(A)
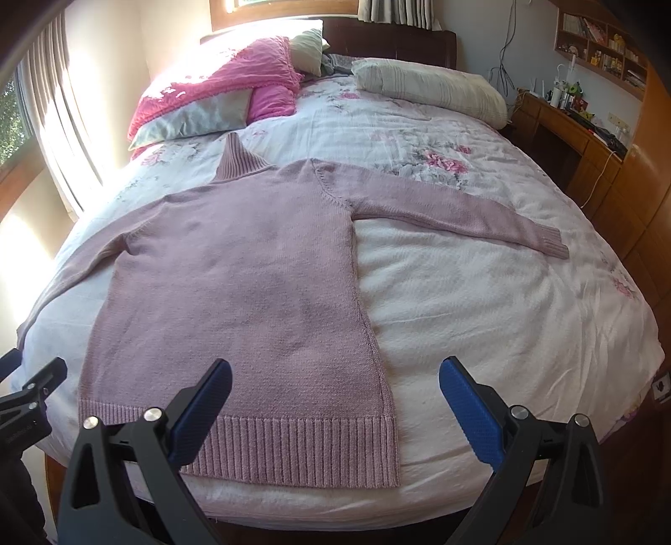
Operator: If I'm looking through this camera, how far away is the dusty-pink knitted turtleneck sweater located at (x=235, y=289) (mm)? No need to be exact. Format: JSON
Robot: {"value_mm": 323}
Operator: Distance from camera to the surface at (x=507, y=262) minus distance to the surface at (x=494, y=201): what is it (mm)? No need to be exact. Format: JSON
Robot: {"value_mm": -86}
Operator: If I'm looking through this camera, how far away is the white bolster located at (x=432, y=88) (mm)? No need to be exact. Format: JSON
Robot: {"value_mm": 802}
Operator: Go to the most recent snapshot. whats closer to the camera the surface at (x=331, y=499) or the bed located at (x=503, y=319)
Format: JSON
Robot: {"value": "surface at (x=331, y=499)"}
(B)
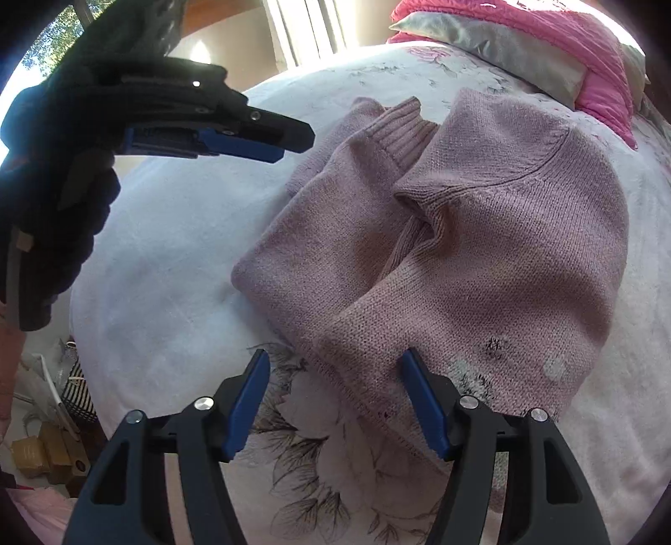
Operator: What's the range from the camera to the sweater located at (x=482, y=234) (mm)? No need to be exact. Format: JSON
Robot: {"value_mm": 123}
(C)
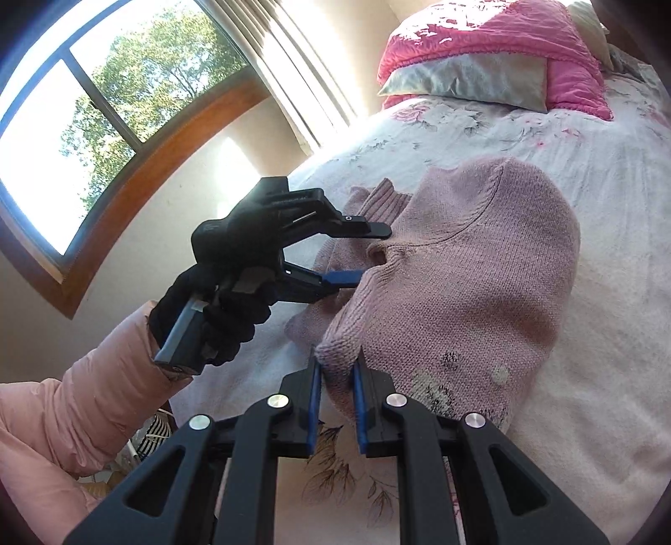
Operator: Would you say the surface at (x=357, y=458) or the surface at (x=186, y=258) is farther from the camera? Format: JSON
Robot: {"value": "surface at (x=186, y=258)"}
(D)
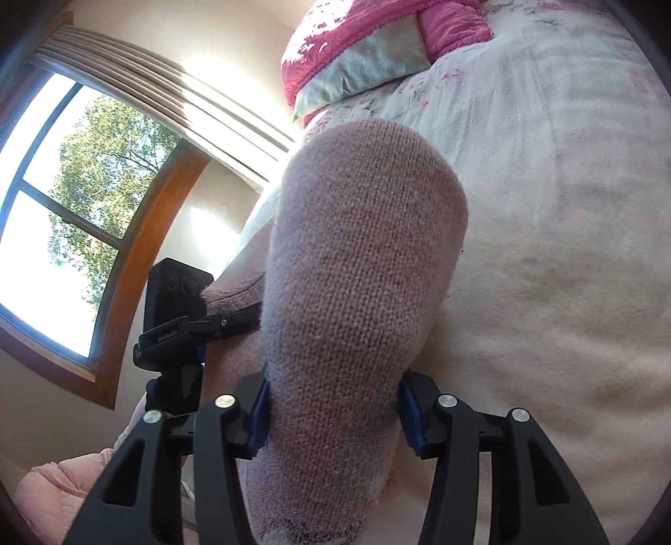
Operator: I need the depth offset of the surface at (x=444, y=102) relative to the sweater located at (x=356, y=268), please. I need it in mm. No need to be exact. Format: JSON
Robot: {"value_mm": 214}
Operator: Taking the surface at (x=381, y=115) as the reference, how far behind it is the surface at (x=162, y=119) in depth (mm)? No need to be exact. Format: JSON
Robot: {"value_mm": 378}
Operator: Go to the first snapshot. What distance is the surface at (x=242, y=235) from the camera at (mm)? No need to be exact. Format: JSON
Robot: {"value_mm": 385}
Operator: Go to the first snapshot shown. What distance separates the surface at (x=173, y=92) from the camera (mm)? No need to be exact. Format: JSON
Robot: {"value_mm": 594}
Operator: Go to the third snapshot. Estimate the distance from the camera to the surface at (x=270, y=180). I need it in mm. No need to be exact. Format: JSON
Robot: {"value_mm": 242}
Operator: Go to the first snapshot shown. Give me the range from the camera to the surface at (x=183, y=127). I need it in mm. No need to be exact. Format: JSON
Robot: {"value_mm": 641}
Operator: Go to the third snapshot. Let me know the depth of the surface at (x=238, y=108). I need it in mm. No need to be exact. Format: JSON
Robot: {"value_mm": 882}
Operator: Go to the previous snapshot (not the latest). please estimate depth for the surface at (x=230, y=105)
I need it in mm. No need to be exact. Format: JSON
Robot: {"value_mm": 855}
